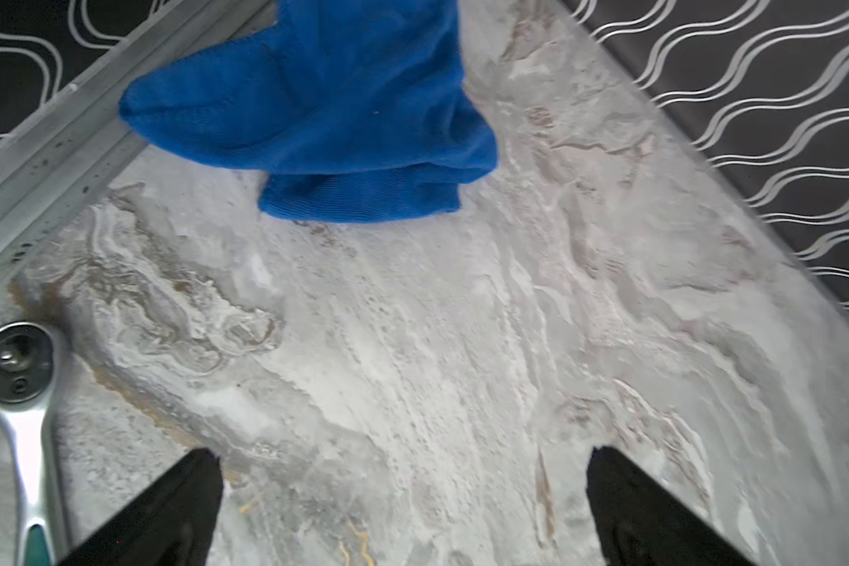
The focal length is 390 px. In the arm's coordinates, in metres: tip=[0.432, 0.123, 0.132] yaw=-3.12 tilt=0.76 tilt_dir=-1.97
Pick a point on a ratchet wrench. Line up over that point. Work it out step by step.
Ratchet wrench: at (22, 402)
Going straight down, the gripper lands at: (327, 401)
Offset right in the image ~ -0.121 m
Offset up in the image ~ 0.008 m
Image right, in the arm's axes = (cos(yaw), sin(yaw)) = (cos(-3.12), sin(-3.12)) = (-1.000, -0.022)
Image up, in the arm's axes = (-sin(yaw), cos(yaw)) = (0.022, -1.000)
Move = offset right * image right + offset up * image up = -0.121 * (-1.000, -0.022) + 0.008 * (0.022, -1.000) = (0.121, -0.005) m
Target = tip + move = (0.432, 0.123) + (0.121, -0.005) = (0.553, 0.118) m
Length of the move = sqrt(0.121**2 + (-0.005)**2) = 0.121 m
Lined up before moving (within 0.02 m)? 0.121 >= 0.02, so no
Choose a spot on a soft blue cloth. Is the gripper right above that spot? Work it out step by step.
Soft blue cloth: at (330, 99)
Going straight down, the gripper lands at: (327, 401)
Offset right in the image ~ -0.008 m
Offset up in the image ~ 0.149 m
Image right, in the arm's axes = (cos(yaw), sin(yaw)) = (cos(-3.12), sin(-3.12)) = (-1.000, -0.022)
Image up, in the arm's axes = (-sin(yaw), cos(yaw)) = (0.022, -1.000)
Move = offset right * image right + offset up * image up = -0.008 * (-1.000, -0.022) + 0.149 * (0.022, -1.000) = (0.011, -0.149) m
Target = tip + move = (0.432, 0.123) + (0.011, -0.149) = (0.443, -0.026) m
Length of the move = sqrt(0.011**2 + (-0.149)**2) = 0.149 m
Lined up (within 0.02 m)? 0.149 >= 0.02, so no
